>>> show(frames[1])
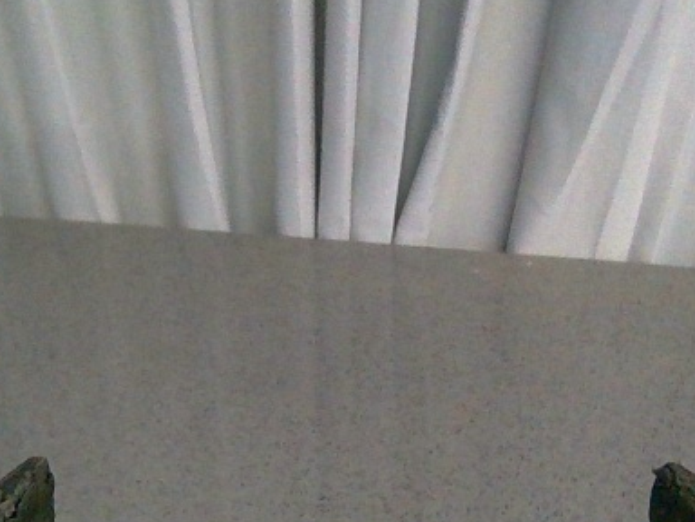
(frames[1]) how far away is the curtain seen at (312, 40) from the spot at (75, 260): My estimate is 29.5 centimetres.
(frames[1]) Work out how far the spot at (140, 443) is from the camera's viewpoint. Close to 44.4 centimetres.
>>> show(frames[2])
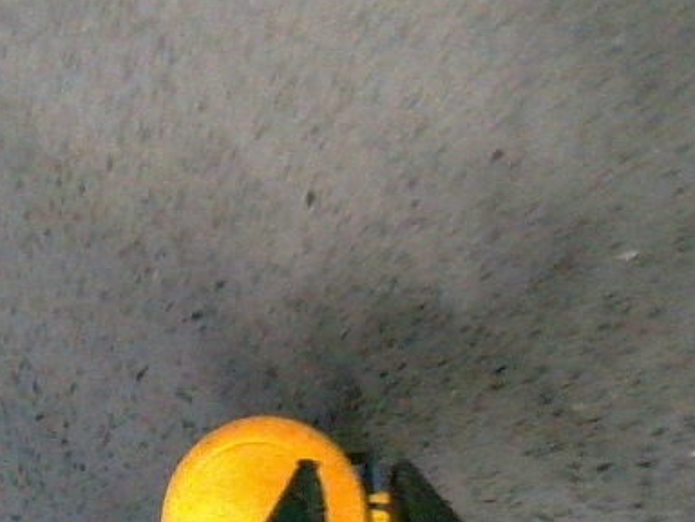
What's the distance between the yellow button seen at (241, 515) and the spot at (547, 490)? roughly 9.7 centimetres
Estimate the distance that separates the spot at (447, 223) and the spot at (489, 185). Somewhere around 1.7 centimetres.
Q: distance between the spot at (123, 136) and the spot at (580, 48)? ~15.2 centimetres
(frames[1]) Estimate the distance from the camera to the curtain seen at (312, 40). Roughly 60.3 centimetres.
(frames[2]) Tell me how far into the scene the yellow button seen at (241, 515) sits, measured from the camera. Depth: 12.7 centimetres.
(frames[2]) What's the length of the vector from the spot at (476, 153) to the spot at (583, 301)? That's roughly 5.6 centimetres.
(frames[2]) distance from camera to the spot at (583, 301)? 20.6 centimetres.
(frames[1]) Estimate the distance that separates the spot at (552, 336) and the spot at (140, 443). roughly 31.7 centimetres
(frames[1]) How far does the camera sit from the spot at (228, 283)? 63.0 centimetres or so.
